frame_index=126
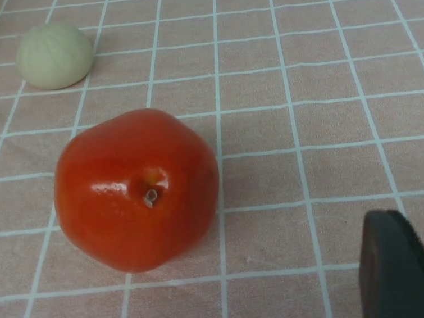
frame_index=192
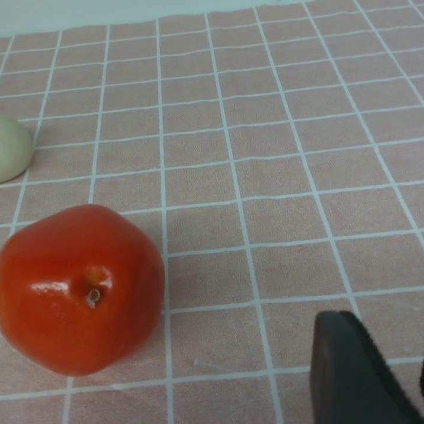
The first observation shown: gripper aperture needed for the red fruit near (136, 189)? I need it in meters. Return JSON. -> {"answer_m": 0.078}
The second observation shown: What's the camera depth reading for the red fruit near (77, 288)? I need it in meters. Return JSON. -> {"answer_m": 0.220}
